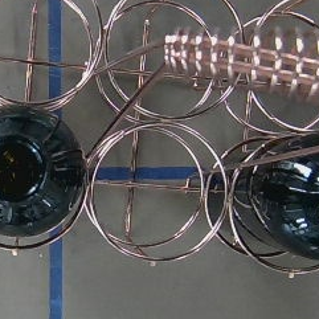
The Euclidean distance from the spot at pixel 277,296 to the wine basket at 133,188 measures 15cm.
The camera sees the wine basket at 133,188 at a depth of 48cm.
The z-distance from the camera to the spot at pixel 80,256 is 48cm.
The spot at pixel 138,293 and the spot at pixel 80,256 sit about 6cm from each other.
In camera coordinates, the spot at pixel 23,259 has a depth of 47cm.
